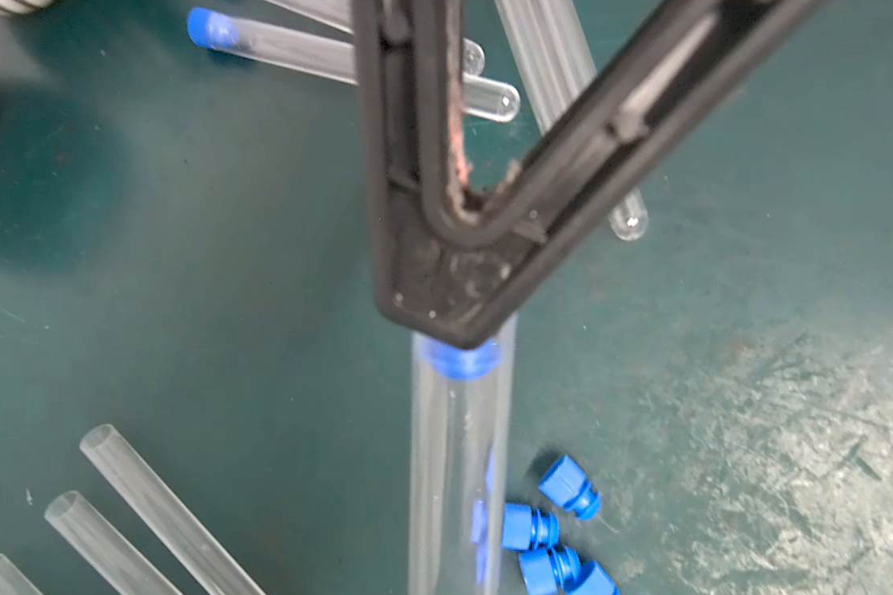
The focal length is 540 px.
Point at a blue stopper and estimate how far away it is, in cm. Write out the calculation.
Pixel: (564, 484)
Edges: (550, 468), (596, 514)
Size in pixels = √((596 − 550)² + (514 − 468)²) = 65 px
True size ≈ 2.4 cm
Depth = focal length × true size ÷ size in pixels = 540 × 2.4 ÷ 65 = 19.9 cm
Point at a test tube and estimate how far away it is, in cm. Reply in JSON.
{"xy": [0, 584], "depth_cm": 24.0}
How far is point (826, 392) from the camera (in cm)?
19.0
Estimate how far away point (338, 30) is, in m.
0.239
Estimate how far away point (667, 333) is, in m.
0.201
